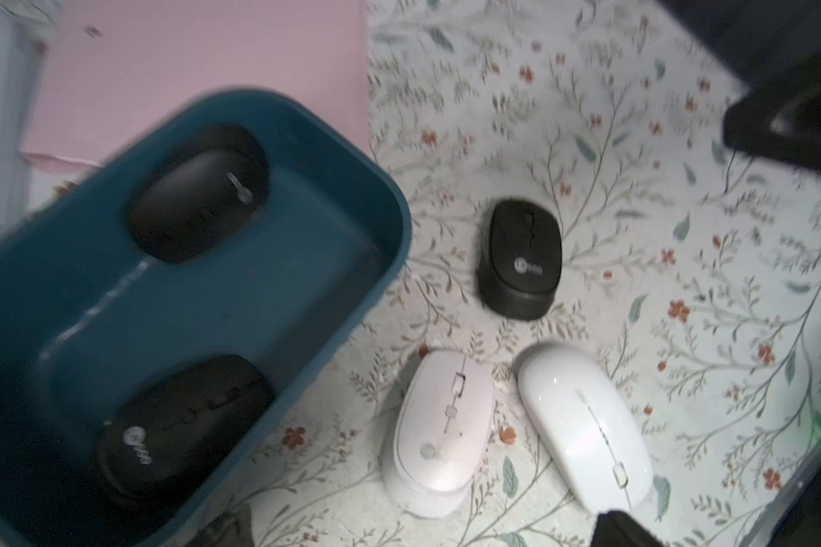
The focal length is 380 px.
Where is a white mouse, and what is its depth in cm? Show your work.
Location: (575, 405)
Edge pixels: (550, 448), (627, 405)
Apparent span = √((627 - 550)² + (448 - 405)²) = 88 px
Actual span ≈ 5.8 cm
Distance = focal length × actual span / apparent span = 380 × 5.8 / 88 = 25.0 cm
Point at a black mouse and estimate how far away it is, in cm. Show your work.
Location: (202, 196)
Edge pixels: (143, 250), (258, 143)
Apparent span = √((258 - 143)² + (250 - 143)²) = 157 px
Actual span ≈ 9.8 cm
Distance = focal length × actual span / apparent span = 380 × 9.8 / 157 = 23.7 cm
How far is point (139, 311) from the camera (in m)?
0.250
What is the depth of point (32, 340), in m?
0.225
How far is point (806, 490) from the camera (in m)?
0.275
